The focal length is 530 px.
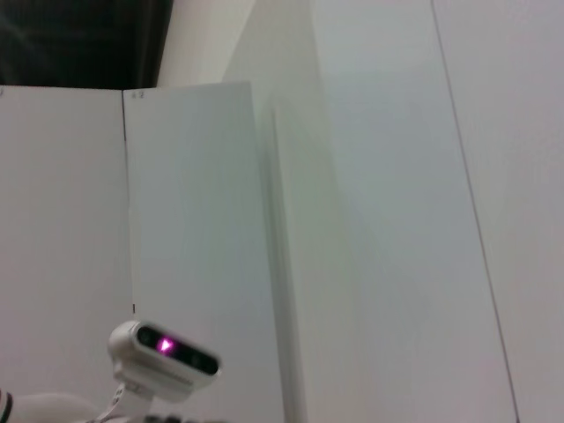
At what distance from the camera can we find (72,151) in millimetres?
1476

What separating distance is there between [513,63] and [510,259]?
235 millimetres

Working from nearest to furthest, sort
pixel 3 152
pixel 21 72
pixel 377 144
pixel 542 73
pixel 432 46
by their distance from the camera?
pixel 542 73
pixel 432 46
pixel 377 144
pixel 3 152
pixel 21 72

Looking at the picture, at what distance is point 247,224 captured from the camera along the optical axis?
1.45 meters

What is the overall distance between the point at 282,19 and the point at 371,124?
0.53 meters

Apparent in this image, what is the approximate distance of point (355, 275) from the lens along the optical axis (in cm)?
101.7

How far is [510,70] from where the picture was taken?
64.7cm

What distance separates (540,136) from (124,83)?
3705 mm

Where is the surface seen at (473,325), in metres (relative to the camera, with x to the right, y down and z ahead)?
(0.247, 0.149, 0.716)

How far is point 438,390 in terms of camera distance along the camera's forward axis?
789 mm

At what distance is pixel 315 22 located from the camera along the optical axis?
1.14m

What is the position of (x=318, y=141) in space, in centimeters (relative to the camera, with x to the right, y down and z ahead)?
(6.6, -15.8, 116.4)

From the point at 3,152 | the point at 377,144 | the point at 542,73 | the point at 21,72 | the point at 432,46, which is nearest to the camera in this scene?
the point at 542,73

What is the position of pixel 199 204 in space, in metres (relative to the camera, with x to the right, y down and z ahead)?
(-0.243, -0.024, 1.465)

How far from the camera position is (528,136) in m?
0.63

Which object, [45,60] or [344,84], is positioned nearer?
[344,84]

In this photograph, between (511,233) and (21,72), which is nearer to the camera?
(511,233)

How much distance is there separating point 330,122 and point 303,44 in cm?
23.2

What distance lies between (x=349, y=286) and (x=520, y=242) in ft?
1.47

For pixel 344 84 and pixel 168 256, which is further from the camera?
pixel 168 256

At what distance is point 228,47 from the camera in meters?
1.82

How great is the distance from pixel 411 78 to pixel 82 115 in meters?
1.02

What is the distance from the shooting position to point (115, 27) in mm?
3897
